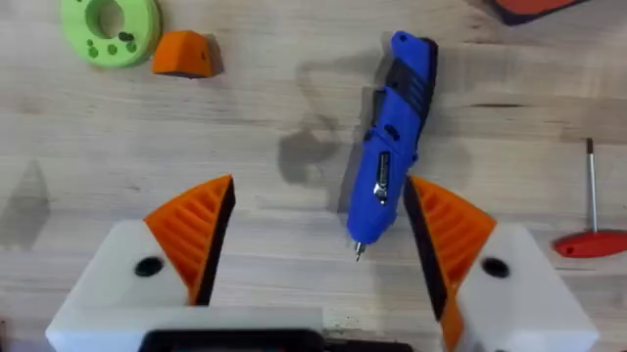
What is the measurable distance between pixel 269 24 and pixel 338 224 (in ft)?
0.713

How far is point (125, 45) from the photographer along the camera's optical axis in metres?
0.338

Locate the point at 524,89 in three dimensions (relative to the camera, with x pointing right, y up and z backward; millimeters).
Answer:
(205, 81, -354)

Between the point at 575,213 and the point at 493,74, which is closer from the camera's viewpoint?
the point at 493,74

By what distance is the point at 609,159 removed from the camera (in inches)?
14.41

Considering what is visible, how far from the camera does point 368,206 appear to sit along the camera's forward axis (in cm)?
34.2

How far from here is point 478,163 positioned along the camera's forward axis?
0.372m

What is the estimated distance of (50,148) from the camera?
15.10 inches

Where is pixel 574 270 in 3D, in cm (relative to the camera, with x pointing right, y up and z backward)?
(28.2, -11.0, -39.4)

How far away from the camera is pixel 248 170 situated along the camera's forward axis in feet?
1.252

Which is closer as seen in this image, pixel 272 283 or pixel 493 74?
pixel 493 74

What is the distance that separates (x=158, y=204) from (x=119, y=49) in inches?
6.42

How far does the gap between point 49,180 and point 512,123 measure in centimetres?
49.5

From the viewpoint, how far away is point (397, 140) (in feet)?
1.081

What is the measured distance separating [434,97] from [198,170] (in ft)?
0.842

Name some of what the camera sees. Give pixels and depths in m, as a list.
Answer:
- blue screwdriver (398, 147): 0.330 m

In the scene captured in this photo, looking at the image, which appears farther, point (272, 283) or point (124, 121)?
point (272, 283)

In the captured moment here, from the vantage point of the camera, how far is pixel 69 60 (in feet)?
1.190
